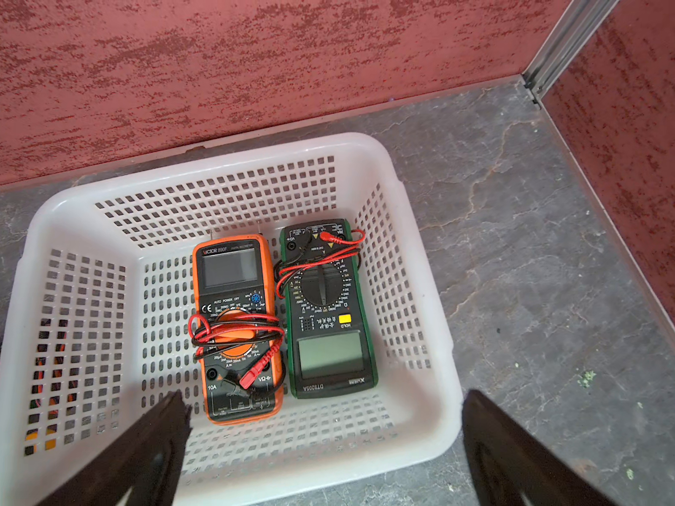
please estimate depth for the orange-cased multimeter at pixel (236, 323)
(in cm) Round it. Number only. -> 27
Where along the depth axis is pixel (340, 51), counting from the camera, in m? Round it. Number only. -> 0.36
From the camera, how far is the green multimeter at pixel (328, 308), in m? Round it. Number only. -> 0.30
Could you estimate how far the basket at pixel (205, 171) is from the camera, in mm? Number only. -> 271
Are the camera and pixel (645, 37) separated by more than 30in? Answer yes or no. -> No
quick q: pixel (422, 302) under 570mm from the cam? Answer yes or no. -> Yes
